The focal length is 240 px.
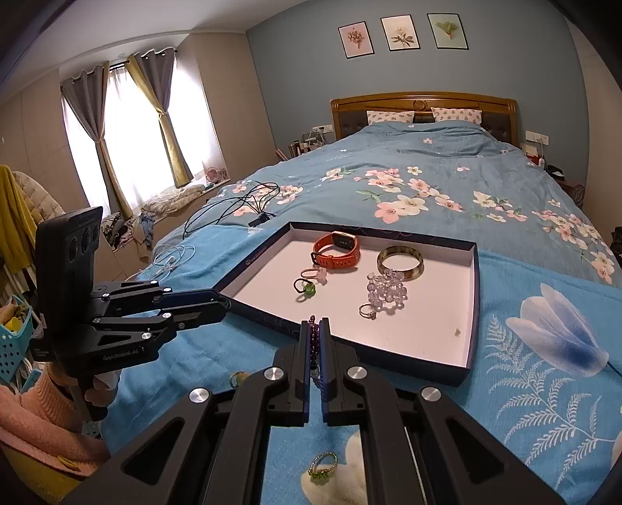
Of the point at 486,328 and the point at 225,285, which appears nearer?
the point at 486,328

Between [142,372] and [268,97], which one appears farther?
[268,97]

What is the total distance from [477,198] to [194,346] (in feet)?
2.813

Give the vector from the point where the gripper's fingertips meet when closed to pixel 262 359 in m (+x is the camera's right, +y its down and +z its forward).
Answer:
(-0.052, 0.056, 0.099)

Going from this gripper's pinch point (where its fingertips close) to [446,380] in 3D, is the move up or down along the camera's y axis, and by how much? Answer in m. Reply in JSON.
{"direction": "down", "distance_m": 0.054}

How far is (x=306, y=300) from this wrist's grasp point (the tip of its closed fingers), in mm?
156

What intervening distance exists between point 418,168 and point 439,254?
70.7cm

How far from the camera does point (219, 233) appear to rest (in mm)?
520

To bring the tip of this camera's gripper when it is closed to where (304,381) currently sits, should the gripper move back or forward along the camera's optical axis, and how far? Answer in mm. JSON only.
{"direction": "back", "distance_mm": 51}

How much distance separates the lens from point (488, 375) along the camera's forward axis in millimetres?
153

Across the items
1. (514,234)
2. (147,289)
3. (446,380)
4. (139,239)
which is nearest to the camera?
(446,380)

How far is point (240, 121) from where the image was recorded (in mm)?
2262

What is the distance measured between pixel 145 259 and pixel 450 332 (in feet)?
7.450

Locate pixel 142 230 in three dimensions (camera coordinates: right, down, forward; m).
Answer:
(-1.501, -0.341, 1.700)

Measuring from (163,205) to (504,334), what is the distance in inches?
94.46

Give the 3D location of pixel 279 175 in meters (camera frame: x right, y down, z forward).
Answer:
(-0.178, -0.510, 1.217)

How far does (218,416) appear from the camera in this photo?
0.063m

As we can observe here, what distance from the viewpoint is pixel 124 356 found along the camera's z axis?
10.7cm

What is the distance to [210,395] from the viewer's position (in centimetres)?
6.4

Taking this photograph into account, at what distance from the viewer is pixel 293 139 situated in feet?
8.526

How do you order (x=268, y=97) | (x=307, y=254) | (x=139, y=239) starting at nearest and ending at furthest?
(x=307, y=254) < (x=139, y=239) < (x=268, y=97)

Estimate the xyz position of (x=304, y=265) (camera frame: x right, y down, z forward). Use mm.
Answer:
(-11, -5, 344)

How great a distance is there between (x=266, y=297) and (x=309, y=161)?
119.8cm

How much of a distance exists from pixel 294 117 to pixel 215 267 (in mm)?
2671

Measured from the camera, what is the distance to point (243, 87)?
6.937 feet

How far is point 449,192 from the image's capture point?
2.204 ft

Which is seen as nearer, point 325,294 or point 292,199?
point 325,294
